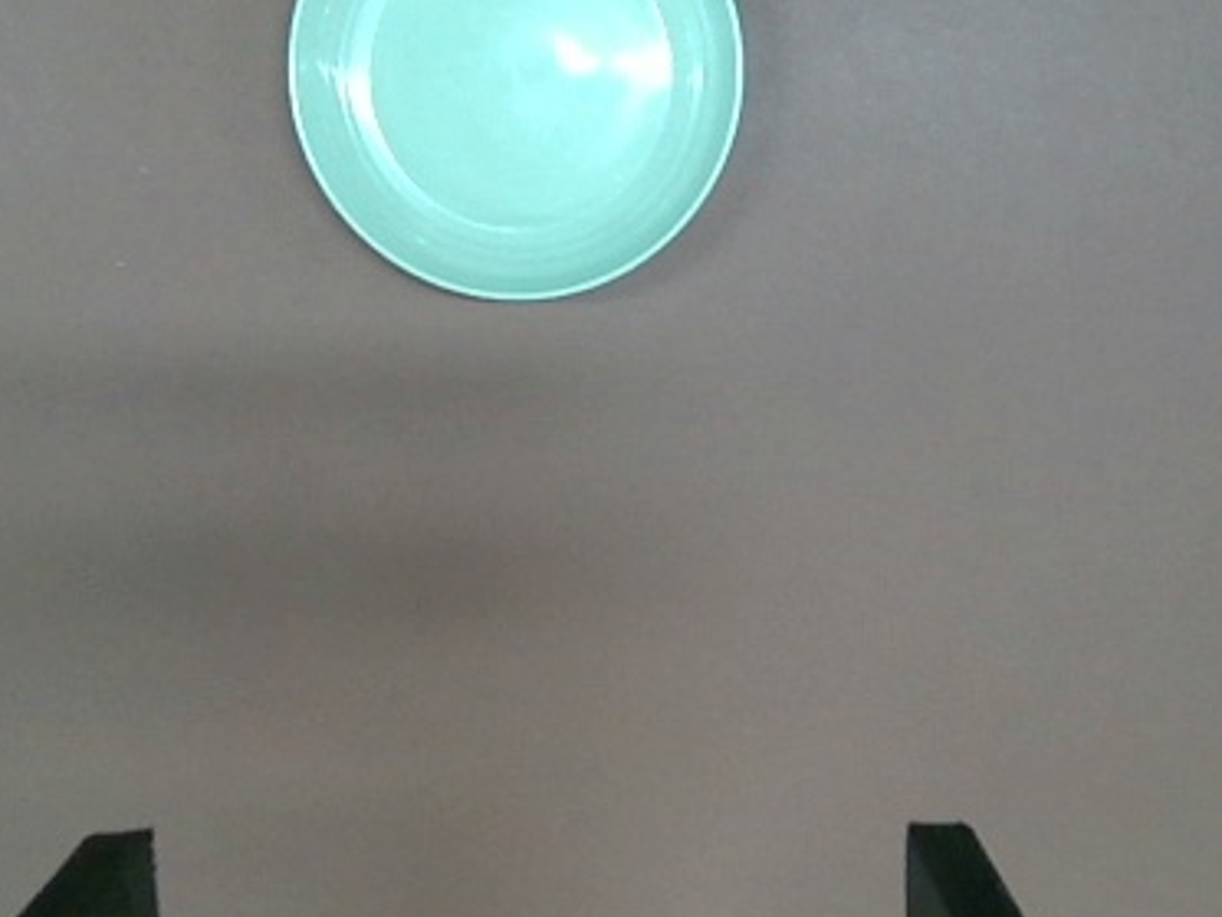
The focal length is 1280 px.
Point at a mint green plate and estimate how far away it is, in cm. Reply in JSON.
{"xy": [517, 21], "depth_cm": 56.8}
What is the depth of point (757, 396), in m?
0.594
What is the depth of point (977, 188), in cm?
57.7
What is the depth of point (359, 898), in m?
0.638
